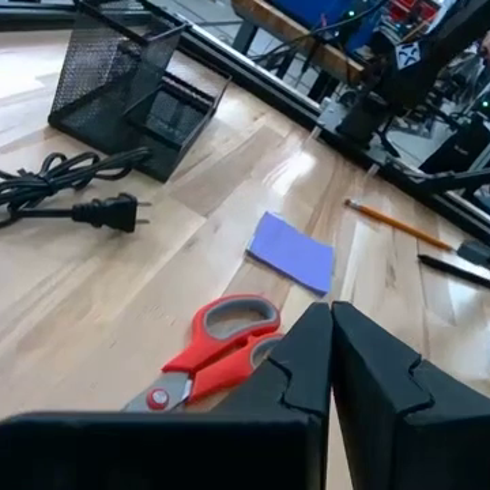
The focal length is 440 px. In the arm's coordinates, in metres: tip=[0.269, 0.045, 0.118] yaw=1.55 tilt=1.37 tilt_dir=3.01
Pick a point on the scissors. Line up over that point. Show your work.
Scissors: pixel (215, 350)
Spot straight below the gripper: below the picture
Offset right in the picture: about 0.004 m
Offset up in the picture: about 0.098 m
Picture right, in the arm's axes = (cos(yaw), sin(yaw)) = (cos(1.55), sin(1.55)) = (0.021, 1.000)
Picture up, in the arm's axes = (-sin(yaw), cos(yaw)) = (-1.000, 0.021)
Move = offset right * picture right + offset up * picture up = 0.004 * (0.021, 1.000) + 0.098 * (-1.000, 0.021) = (-0.098, 0.006) m
Target = tip + move = (0.269, 0.045) + (-0.098, 0.006) = (0.171, 0.051) m
Distance to move = sqrt((-0.098)^2 + 0.006^2) = 0.098 m
Lined up to begin with (within 0.02 m)? 0.098 >= 0.02, so no
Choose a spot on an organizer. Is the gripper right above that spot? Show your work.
Organizer: pixel (131, 93)
Spot straight below the gripper: below the picture
Offset right in the picture: about -0.125 m
Offset up in the picture: about 0.300 m
Picture right, in the arm's axes = (cos(yaw), sin(yaw)) = (cos(1.55), sin(1.55)) = (0.021, 1.000)
Picture up, in the arm's axes = (-sin(yaw), cos(yaw)) = (-1.000, 0.021)
Move = offset right * picture right + offset up * picture up = -0.125 * (0.021, 1.000) + 0.300 * (-1.000, 0.021) = (-0.303, -0.119) m
Target = tip + move = (0.269, 0.045) + (-0.303, -0.119) = (-0.034, -0.074) m
Distance to move = sqrt((-0.303)^2 + (-0.119)^2) = 0.326 m
Lined up (within 0.02 m)? 0.326 >= 0.02, so no
